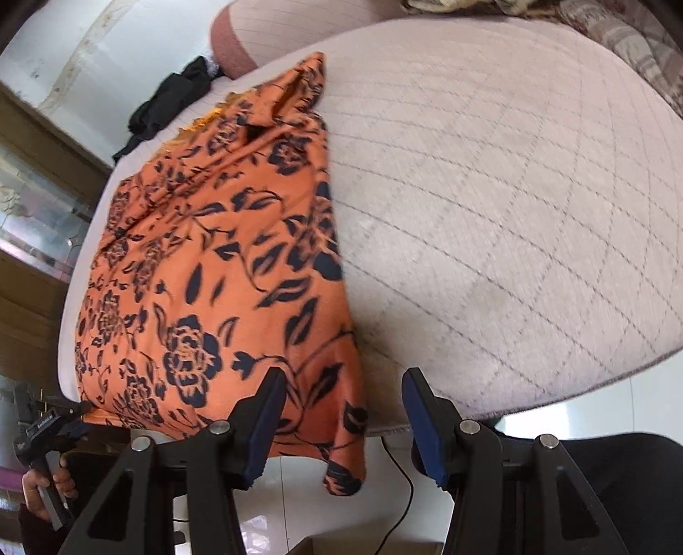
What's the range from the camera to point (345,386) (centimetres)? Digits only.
13.5
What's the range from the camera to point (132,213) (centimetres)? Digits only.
32.0
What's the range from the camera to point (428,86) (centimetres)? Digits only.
22.3
